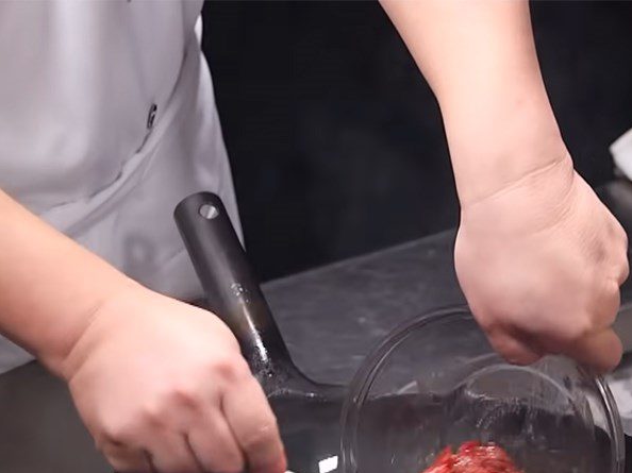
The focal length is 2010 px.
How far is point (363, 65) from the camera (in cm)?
158.8
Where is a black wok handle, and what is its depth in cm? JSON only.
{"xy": [234, 286], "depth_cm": 112.8}
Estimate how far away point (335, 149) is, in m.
1.621
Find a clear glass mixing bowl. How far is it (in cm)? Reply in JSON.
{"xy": [485, 407], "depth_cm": 108.0}
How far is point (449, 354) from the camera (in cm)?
108.6
